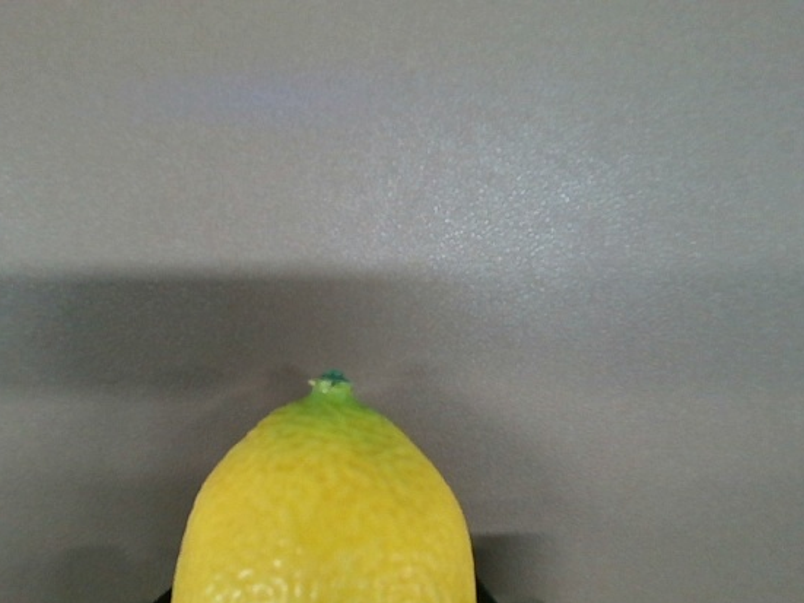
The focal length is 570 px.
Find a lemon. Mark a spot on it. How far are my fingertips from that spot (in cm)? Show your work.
Where the fingertips would meet: at (335, 558), depth ≈ 16.4 cm
Lemon: at (326, 583), depth ≈ 9.3 cm
Ahead = object depth − fingertip depth = 9.3 − 16.4 = -7.1 cm
Right of the fingertips ≈ 0.3 cm
Down from the fingertips ≈ -2.2 cm
Total distance = √(ahead² + right² + down²) = √((-7.1)² + 0.3² + (-2.2)²) = 7.4 cm
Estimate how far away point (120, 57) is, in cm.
13.1
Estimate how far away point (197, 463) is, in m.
0.14
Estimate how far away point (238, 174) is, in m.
0.14
